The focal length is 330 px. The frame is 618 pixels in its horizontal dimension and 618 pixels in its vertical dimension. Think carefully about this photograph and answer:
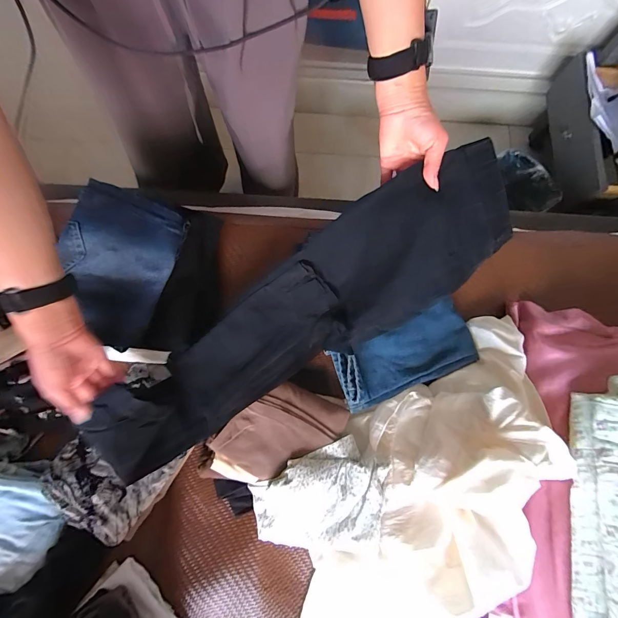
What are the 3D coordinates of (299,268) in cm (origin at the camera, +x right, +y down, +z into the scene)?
(-1.5, -6.4, 51.0)

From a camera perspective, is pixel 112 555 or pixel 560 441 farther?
pixel 112 555

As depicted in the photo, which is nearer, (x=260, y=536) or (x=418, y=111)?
(x=418, y=111)

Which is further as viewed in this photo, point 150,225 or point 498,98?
point 498,98

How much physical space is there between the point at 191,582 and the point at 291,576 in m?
0.164

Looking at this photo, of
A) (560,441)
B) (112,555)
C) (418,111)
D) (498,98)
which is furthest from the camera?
(498,98)

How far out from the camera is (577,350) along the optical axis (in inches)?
21.49

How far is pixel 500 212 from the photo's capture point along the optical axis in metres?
0.429

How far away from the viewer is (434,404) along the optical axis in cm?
54.8

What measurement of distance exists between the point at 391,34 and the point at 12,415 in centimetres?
79.5

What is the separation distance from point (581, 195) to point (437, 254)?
63.7 cm

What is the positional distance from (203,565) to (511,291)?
72.7cm

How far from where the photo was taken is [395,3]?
0.331m

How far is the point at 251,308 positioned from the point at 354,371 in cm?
19.9

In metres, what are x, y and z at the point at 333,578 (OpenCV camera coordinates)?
(0.039, 0.421, 0.510)

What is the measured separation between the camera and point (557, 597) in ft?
1.592

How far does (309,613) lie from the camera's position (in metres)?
0.512

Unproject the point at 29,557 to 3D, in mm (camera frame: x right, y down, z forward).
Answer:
(-431, 384, 504)

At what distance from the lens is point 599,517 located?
45.2 centimetres

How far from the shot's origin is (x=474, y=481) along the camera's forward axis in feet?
1.480

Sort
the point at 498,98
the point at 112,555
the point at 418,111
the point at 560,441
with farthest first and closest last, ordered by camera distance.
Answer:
the point at 498,98
the point at 112,555
the point at 560,441
the point at 418,111

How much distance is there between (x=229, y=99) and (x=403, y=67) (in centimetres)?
34.4

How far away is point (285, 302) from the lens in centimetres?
54.3
